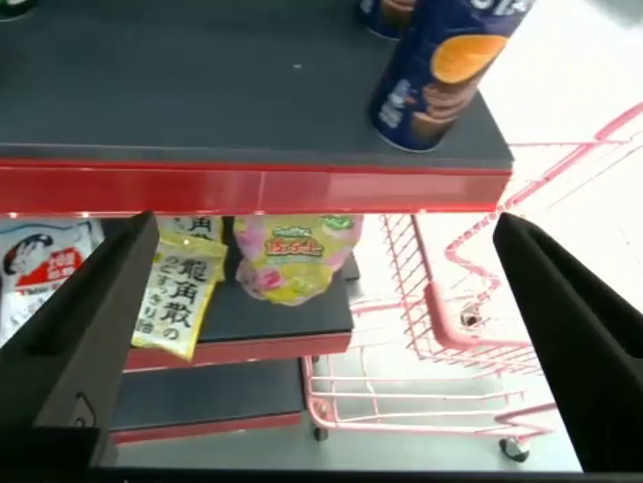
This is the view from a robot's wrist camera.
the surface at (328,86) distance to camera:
37 cm
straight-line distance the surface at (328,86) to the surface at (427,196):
12 cm
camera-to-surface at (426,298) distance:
55 cm
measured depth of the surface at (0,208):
28 cm
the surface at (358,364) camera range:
113 cm
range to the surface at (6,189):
27 cm
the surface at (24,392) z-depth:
7 cm
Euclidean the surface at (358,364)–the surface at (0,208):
96 cm
